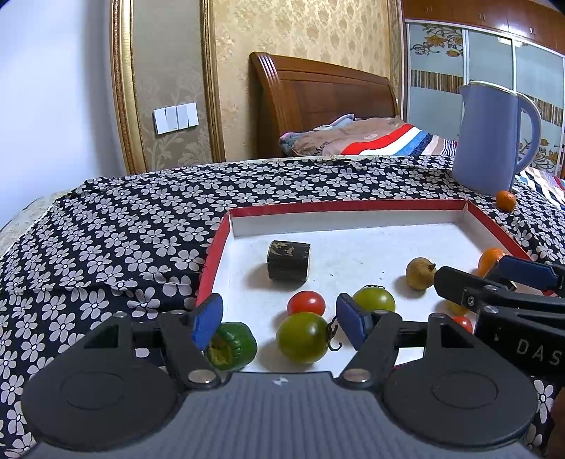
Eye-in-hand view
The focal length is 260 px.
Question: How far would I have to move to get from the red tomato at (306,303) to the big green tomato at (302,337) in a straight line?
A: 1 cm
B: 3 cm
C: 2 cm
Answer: B

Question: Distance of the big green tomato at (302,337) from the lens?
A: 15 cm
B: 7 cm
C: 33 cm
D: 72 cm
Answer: A

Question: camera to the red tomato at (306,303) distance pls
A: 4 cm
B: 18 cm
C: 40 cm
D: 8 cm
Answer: B

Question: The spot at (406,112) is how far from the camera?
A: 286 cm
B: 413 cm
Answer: A

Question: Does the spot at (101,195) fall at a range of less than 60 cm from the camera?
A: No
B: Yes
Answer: B

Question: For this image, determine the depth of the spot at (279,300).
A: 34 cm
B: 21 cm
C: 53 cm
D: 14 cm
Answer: B

